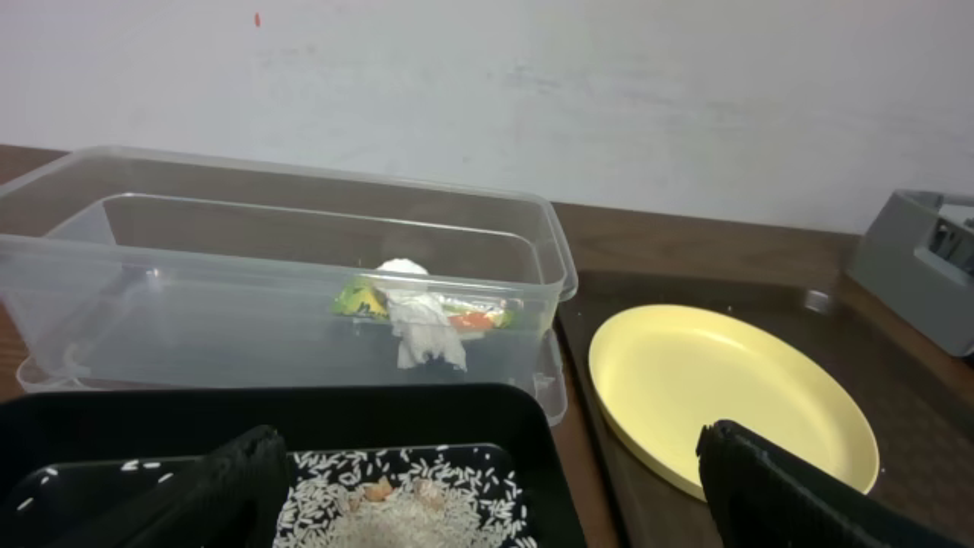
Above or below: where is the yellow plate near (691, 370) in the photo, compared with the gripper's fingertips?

above

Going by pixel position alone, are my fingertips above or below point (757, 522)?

above

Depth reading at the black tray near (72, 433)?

roughly 237 mm

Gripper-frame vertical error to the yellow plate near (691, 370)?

down: 154 mm

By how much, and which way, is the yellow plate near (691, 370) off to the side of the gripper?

right: 150 mm

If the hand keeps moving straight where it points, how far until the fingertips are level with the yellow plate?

roughly 228 mm

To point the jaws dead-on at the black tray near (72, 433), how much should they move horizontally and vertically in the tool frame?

left: 202 mm; down: 101 mm

